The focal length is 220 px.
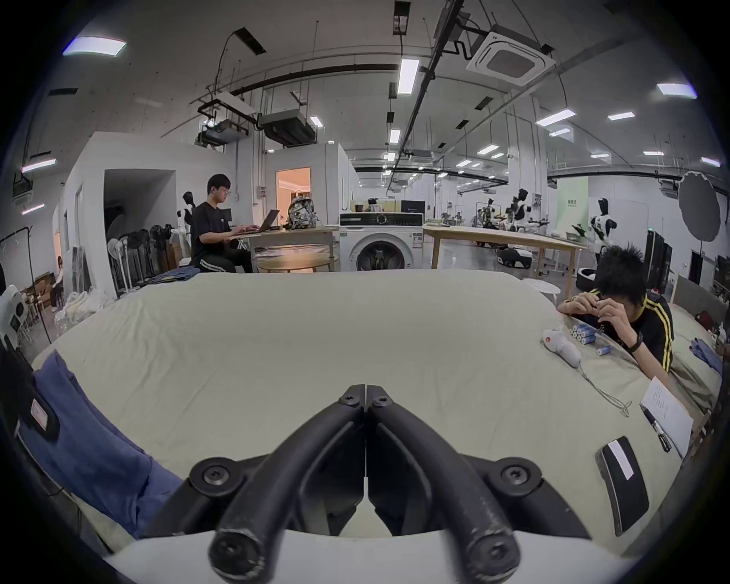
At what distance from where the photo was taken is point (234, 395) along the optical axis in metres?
0.297

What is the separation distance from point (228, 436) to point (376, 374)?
0.266 meters

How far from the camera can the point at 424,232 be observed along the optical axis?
1457 mm

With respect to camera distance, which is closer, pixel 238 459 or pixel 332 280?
pixel 238 459

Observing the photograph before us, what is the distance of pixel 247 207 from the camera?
17.285 feet

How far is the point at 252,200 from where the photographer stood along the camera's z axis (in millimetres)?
5251

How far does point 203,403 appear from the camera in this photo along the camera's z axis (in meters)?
0.265

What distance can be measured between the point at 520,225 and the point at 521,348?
4155 millimetres

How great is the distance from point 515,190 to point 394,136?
408.8 centimetres

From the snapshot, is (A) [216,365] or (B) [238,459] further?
(A) [216,365]

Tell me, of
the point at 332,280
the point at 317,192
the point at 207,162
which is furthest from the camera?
the point at 317,192

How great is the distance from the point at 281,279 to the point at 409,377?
762mm

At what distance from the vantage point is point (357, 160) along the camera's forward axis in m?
7.636

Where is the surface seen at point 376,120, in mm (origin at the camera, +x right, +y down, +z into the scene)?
(459, -6552, 6587)

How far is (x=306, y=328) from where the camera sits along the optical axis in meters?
0.515

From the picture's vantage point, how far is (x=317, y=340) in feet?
1.534

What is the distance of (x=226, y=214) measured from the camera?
4719mm

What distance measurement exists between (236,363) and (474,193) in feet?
28.958

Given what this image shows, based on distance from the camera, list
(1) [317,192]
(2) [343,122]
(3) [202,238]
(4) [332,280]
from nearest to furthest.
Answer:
(4) [332,280] < (3) [202,238] < (1) [317,192] < (2) [343,122]

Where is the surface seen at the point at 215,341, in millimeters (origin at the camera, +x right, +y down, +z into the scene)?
(-364, 121, 438)

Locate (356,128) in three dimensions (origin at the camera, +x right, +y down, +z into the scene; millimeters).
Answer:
(-346, -6346, 6836)

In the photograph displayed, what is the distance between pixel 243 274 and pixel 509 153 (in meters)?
7.496

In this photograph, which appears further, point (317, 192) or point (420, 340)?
point (317, 192)
